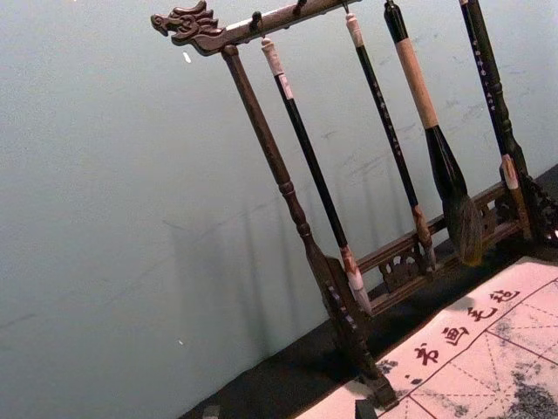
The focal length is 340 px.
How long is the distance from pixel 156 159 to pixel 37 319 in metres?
0.20

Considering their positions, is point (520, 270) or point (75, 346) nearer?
point (520, 270)

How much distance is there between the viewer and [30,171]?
0.32 metres

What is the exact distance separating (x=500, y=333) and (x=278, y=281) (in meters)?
0.23

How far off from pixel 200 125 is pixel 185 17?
0.514 feet

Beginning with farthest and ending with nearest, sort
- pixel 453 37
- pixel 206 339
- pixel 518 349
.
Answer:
pixel 453 37
pixel 206 339
pixel 518 349

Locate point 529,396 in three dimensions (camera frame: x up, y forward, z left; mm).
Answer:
(-103, 182, -133)

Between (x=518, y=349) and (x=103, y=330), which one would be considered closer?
(x=518, y=349)

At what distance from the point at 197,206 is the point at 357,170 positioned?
0.19m

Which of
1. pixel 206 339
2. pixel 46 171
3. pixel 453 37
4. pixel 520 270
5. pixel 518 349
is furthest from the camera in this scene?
pixel 453 37

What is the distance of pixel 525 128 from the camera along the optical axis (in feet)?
1.57

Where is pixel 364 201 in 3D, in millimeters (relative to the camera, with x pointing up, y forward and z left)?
(4, 422, -102)

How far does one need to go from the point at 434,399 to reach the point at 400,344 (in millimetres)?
51

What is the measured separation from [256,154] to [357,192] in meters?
0.13

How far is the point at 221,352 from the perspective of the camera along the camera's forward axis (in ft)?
1.27

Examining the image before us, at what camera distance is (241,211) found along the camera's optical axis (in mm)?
383

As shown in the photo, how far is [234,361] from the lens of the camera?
15.47 inches

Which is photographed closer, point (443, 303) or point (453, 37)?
point (443, 303)

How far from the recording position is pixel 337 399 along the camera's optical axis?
0.770 ft

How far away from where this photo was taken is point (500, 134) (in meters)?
0.29

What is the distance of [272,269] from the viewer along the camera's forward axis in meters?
0.40

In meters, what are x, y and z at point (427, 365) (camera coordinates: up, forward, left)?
(-0.107, 0.227, -0.098)

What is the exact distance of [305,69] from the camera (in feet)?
1.25
